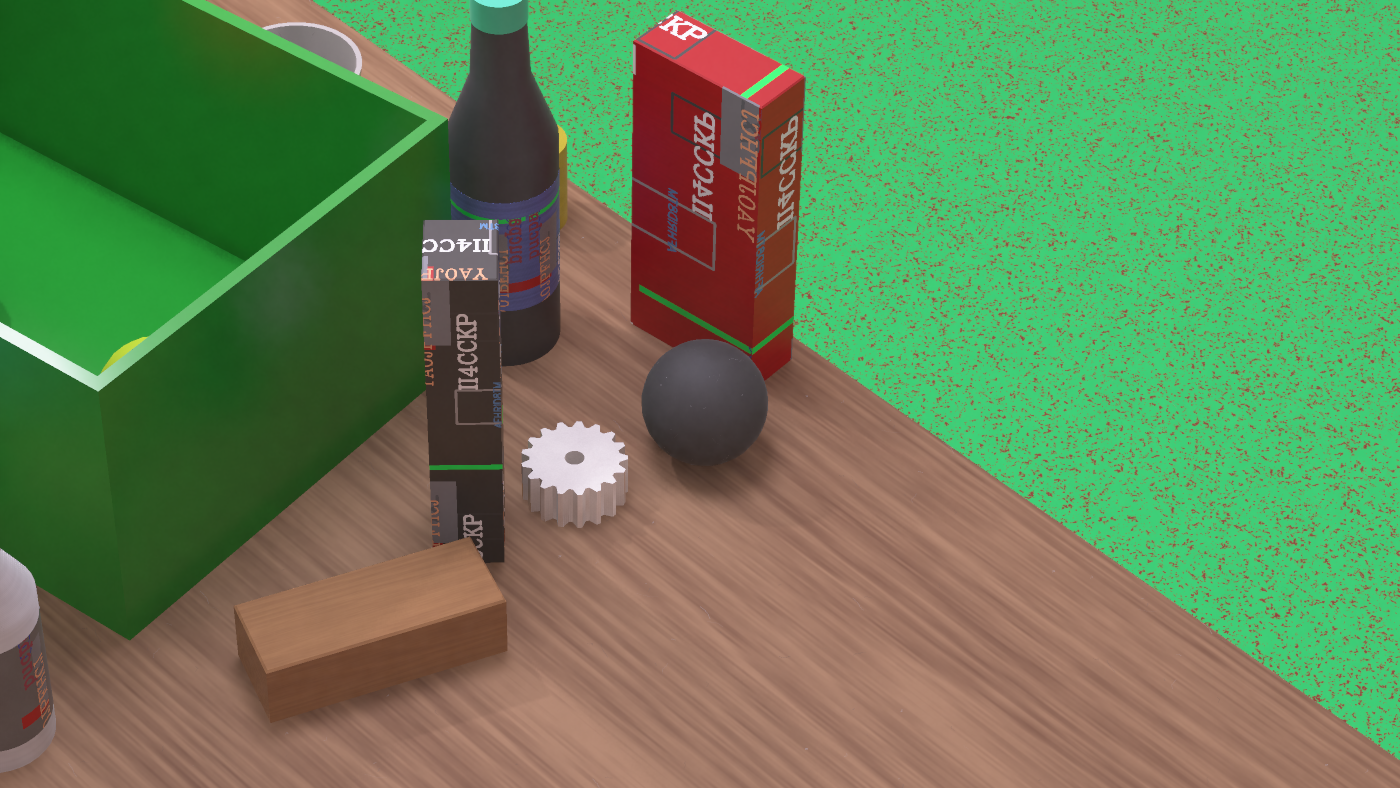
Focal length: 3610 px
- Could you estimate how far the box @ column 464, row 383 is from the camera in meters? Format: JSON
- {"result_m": 1.77}
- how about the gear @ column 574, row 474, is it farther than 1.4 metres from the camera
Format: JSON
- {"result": true}
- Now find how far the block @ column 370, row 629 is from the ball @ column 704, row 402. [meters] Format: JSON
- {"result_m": 0.22}
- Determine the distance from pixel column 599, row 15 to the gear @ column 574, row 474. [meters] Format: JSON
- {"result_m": 1.69}
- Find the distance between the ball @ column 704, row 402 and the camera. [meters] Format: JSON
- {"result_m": 1.87}
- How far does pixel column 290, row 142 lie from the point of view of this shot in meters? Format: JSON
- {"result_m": 1.93}
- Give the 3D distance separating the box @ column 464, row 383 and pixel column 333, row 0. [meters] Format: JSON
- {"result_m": 1.80}
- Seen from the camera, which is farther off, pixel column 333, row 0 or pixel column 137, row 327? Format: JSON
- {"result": "pixel column 333, row 0"}
